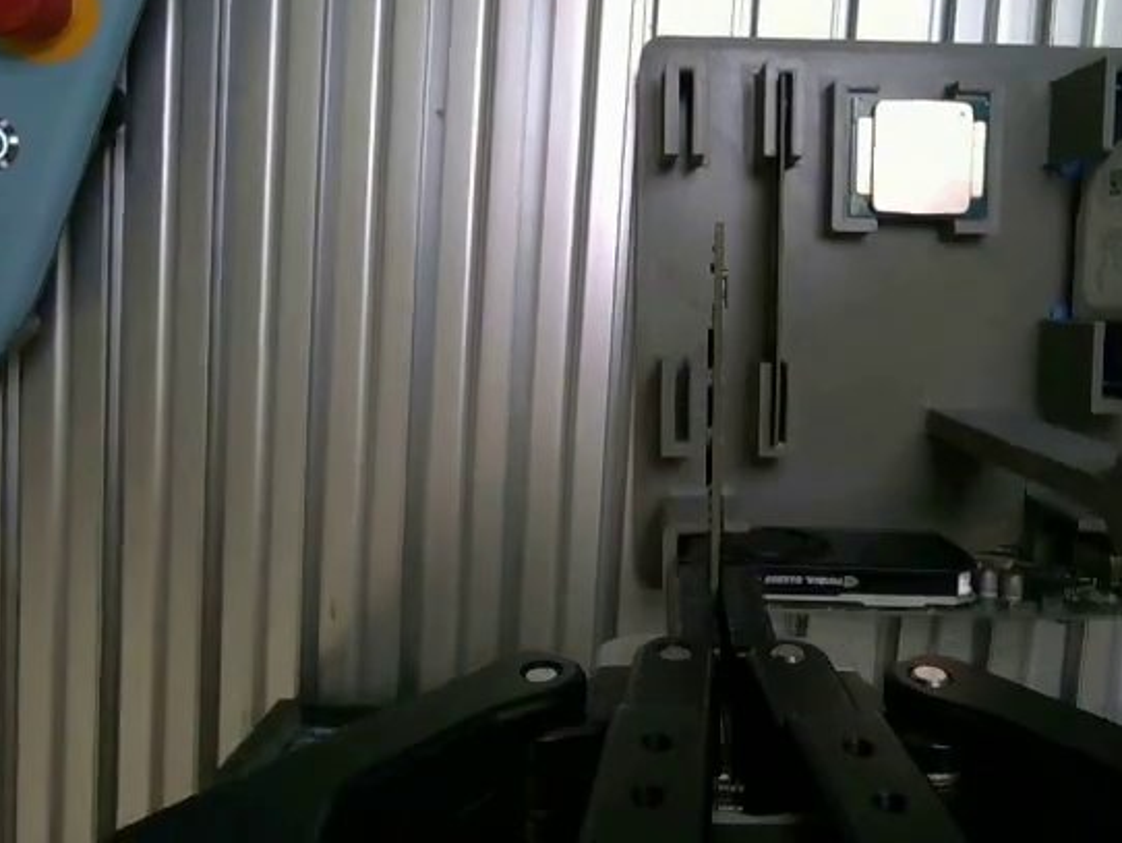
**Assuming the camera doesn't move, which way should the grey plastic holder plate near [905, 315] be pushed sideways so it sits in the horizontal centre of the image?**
left

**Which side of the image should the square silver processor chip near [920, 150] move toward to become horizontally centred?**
left

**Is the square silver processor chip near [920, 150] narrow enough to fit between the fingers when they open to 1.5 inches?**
no

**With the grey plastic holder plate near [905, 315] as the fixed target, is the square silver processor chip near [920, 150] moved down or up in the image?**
down

